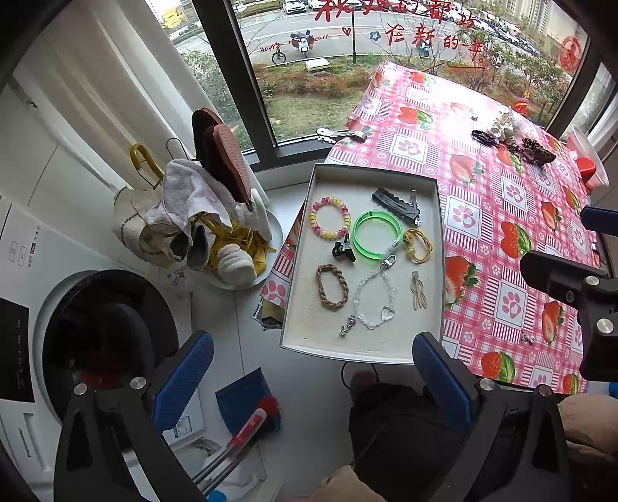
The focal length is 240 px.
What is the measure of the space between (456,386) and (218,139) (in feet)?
1.81

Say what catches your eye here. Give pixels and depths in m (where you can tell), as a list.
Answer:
- clear bead bracelet [374,297]
- black hair clip [395,205]: 0.371 m
- shallow grey tray [436,247]: 0.339 m
- gold clip [418,295]: 0.328 m
- pink-yellow bead bracelet [328,217]
- green bangle [377,239]

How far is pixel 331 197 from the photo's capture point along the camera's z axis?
1.259 ft

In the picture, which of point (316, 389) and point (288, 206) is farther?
point (288, 206)

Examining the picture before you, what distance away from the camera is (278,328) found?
388 mm

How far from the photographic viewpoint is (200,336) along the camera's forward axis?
3.87 inches

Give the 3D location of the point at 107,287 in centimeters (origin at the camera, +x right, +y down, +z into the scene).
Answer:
(-50.0, 5.6, 42.3)

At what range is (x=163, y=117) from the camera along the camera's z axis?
49.1 centimetres

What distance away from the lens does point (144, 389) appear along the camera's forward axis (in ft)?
0.20

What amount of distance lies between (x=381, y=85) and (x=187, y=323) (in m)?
1.08

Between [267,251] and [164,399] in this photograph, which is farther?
[267,251]

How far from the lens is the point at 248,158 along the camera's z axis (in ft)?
3.10

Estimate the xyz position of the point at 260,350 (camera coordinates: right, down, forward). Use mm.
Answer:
(-203, 336, 884)

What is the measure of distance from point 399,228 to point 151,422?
1.196 ft

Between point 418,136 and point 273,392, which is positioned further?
point 273,392

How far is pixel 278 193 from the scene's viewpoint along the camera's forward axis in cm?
110.0

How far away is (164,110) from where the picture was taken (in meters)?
0.47

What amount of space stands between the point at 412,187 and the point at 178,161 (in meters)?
0.52
